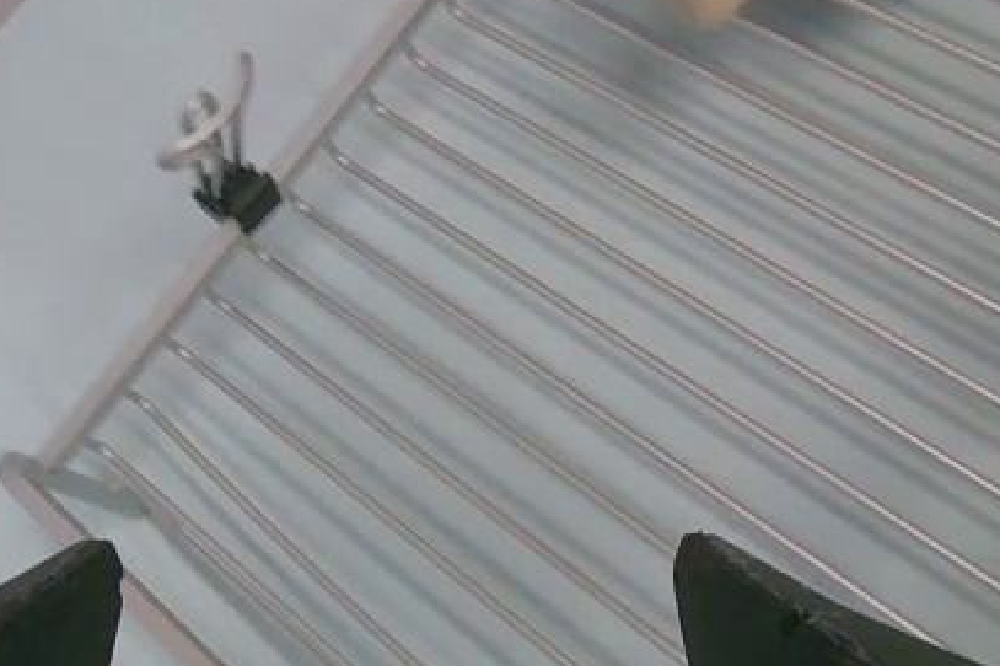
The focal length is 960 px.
What's the straight-line gap from fingertip to the black clip at [239, 195] (mm)? No need to be exact. Answer: around 216 mm
